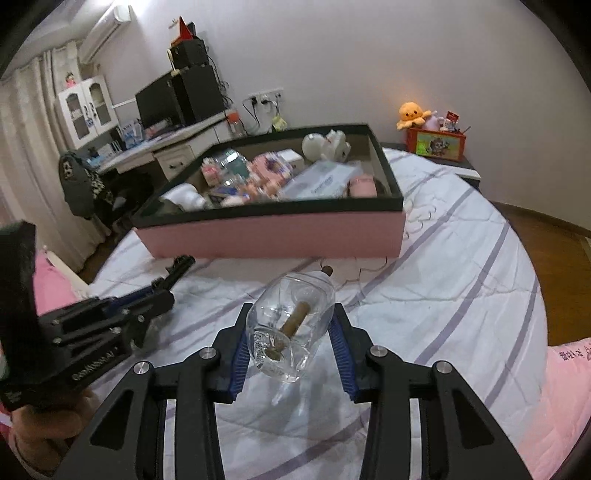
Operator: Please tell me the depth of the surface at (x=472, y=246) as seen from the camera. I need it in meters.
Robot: 0.17 m
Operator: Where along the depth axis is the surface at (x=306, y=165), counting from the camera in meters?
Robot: 0.33 m
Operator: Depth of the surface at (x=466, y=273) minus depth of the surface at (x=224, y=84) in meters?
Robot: -1.03 m
